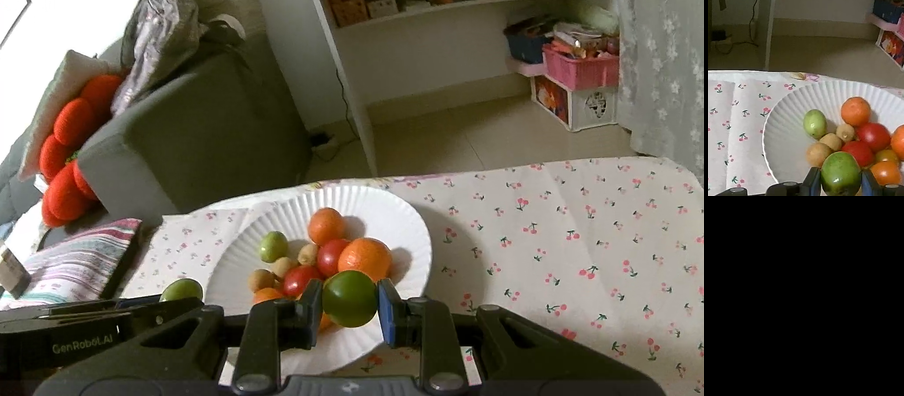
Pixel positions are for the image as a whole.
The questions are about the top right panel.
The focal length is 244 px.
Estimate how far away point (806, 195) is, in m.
0.104
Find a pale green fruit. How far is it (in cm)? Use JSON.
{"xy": [814, 123], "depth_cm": 25.8}
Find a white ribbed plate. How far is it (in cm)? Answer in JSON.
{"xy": [789, 120], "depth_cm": 26.9}
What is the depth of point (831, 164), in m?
0.146
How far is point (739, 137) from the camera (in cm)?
26.9
